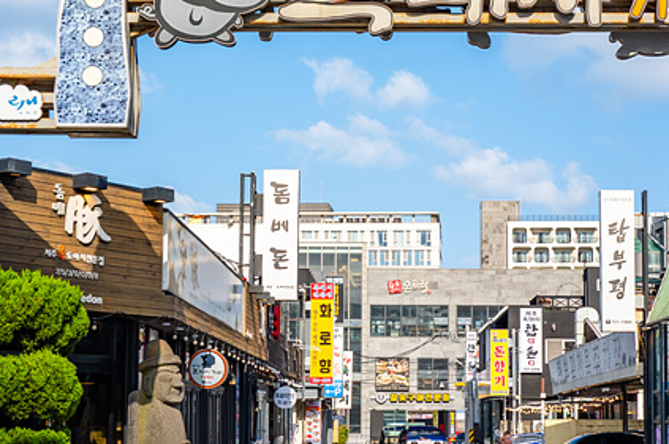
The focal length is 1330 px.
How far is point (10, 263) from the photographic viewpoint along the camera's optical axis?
1897 cm

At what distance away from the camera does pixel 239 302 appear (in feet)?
103

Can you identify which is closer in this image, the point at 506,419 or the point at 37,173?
the point at 37,173

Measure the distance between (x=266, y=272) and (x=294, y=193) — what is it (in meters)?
3.19

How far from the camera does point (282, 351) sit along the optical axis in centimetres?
4772

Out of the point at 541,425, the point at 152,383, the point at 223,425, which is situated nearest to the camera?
the point at 152,383

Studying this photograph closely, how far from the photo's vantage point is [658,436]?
33.4 m

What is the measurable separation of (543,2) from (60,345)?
7.88 m

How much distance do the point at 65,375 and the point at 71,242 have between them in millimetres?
2918

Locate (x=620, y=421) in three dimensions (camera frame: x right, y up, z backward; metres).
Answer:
(12.52, -8.71, -57.94)

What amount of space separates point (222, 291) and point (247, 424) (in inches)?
354

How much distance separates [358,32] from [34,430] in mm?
6682

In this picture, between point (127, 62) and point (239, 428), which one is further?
point (239, 428)

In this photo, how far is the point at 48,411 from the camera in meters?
17.4

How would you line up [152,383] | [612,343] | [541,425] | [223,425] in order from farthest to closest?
1. [541,425]
2. [612,343]
3. [223,425]
4. [152,383]

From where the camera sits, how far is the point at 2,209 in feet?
62.4

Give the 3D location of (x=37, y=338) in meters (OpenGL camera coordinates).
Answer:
(-3.92, -1.54, -17.76)

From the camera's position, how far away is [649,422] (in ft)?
114

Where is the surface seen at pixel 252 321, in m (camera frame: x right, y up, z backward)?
(-2.18, -2.64, -35.56)

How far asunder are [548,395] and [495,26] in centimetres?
5179

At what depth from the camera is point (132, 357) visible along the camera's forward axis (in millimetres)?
22642

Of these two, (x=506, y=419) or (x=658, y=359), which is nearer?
(x=658, y=359)

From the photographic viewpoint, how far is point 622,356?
142 ft
